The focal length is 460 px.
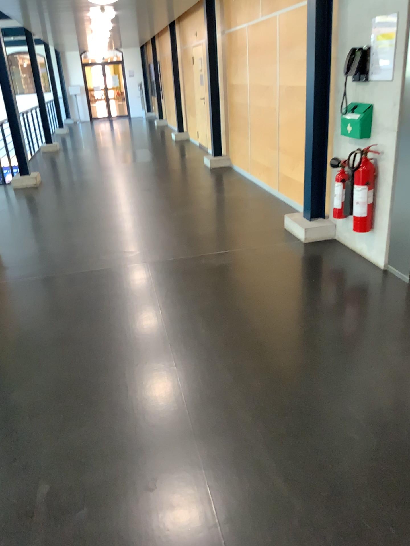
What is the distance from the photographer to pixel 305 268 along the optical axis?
3.71 meters

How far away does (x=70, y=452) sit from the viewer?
201 centimetres

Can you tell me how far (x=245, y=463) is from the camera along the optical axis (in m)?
1.90

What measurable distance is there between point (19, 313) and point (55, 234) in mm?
1757

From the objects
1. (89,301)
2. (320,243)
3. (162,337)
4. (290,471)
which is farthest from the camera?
(320,243)

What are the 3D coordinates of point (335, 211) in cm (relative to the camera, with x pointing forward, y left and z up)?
(403, -116, 50)

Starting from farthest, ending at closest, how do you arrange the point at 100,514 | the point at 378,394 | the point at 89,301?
the point at 89,301 > the point at 378,394 > the point at 100,514

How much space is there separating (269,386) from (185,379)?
1.45ft

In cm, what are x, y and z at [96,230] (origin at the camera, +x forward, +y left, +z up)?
(492, 117, 40)

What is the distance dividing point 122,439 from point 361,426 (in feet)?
3.55

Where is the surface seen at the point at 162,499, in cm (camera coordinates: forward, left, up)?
(176, 16, -90)

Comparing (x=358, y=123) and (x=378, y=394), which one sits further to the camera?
(x=358, y=123)

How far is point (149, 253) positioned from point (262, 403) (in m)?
2.27

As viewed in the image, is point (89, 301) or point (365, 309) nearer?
point (365, 309)

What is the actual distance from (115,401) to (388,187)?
2405mm

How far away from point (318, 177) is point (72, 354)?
273 centimetres

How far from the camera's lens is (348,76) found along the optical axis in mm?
3617

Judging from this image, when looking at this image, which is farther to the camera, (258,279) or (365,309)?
(258,279)

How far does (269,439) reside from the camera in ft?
6.61

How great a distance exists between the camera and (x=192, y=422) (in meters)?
2.14

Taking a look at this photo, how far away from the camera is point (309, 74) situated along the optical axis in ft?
13.3

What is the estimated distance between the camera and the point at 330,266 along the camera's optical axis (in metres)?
3.71

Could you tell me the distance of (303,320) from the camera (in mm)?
2955
